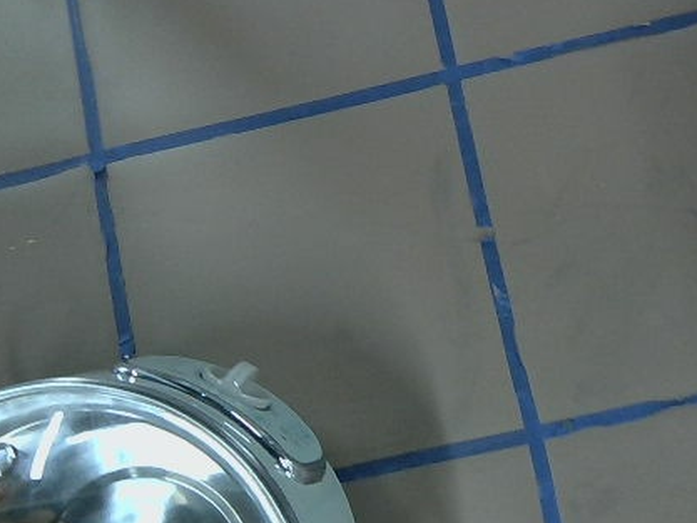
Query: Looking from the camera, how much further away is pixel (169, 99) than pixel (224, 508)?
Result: 9.0 centimeters
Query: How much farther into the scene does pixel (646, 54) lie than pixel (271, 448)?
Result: 11.8 centimeters
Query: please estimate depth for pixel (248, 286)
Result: 50.9 centimeters
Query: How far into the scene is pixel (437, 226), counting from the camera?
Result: 49.8 centimeters
